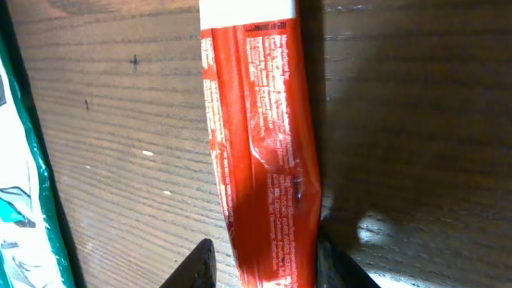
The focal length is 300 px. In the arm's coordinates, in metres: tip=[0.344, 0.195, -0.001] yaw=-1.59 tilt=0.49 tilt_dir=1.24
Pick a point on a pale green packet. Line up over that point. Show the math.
Pale green packet: pixel (14, 238)
Going straight down, the gripper lands at: (258, 262)
Gap right in the picture ≈ -0.159 m
Gap up in the picture ≈ -0.038 m, ignoring height (the point only appears above the landing spot because of the viewpoint)
Picture right, in the arm's axes = (cos(yaw), sin(yaw)) = (cos(-1.59), sin(-1.59)) = (-0.019, -1.000)
Picture up, in the arm's axes = (-sin(yaw), cos(yaw)) = (1.000, -0.019)
Move = gap right × picture right + gap up × picture up = -0.159 × (-0.019, -1.000) + (-0.038) × (1.000, -0.019) = (-0.035, 0.160) m
Goal = tip + move = (0.344, 0.195) + (-0.035, 0.160) = (0.309, 0.355) m
Length of the move = √((-0.035)² + 0.160²) = 0.164 m
Already lined up (within 0.02 m)? 0.164 ≥ 0.02, so no
